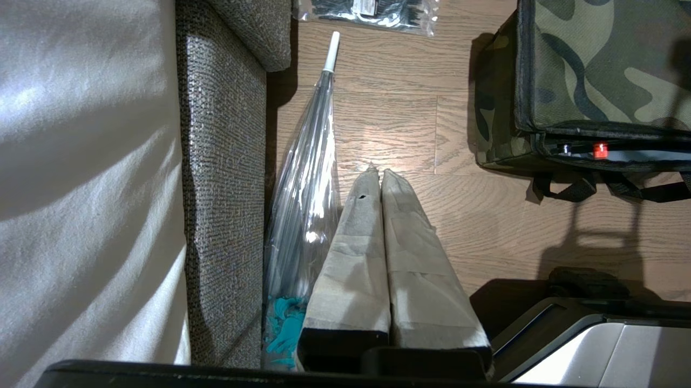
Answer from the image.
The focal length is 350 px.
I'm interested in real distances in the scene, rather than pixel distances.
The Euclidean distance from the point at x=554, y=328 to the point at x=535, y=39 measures 0.318 m.
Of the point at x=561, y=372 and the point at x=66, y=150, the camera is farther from the point at x=561, y=372.
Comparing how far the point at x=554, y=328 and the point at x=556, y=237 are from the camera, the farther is the point at x=556, y=237.
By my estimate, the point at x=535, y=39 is 0.395 m from the camera.
